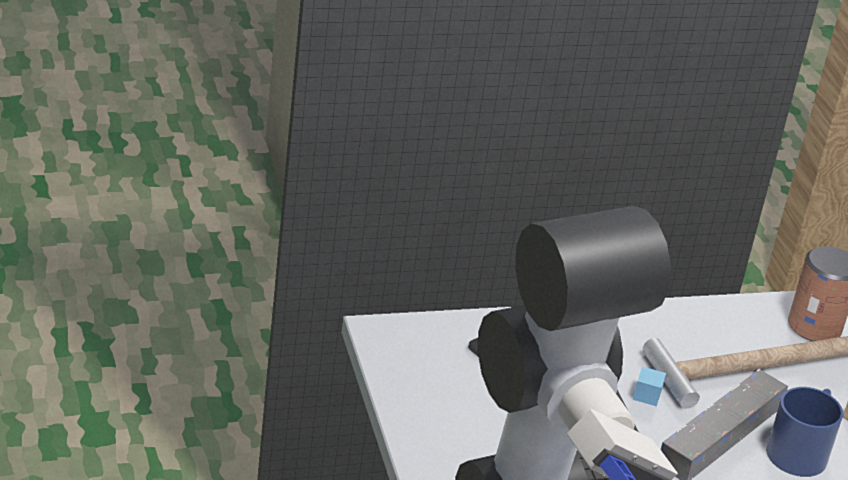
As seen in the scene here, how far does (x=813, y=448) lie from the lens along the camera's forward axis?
7.285 feet

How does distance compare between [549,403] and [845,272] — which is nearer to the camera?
[549,403]

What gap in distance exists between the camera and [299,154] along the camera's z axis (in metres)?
2.648

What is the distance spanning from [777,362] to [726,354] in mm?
70

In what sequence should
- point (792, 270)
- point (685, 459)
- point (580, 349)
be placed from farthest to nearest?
point (792, 270) → point (685, 459) → point (580, 349)

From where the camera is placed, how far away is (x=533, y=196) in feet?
9.168

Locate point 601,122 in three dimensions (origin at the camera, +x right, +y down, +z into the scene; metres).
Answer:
(0.261, -0.173, 2.743)

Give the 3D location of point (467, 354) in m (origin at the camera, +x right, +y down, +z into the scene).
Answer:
(0.055, 0.145, 2.363)

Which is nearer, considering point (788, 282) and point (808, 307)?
point (808, 307)

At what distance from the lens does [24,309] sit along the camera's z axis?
3.485m

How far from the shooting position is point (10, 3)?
4.414 metres

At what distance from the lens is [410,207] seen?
108.31 inches

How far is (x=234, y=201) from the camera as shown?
385.5 cm

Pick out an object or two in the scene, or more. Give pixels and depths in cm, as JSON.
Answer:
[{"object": "cube", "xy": [649, 386], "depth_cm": 230.9}, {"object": "can", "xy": [821, 295], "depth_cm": 242.7}]

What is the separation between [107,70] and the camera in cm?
421.8

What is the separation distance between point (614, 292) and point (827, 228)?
207.5 cm

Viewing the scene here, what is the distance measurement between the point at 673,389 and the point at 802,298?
247 millimetres

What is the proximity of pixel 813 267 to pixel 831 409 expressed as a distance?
9.33 inches
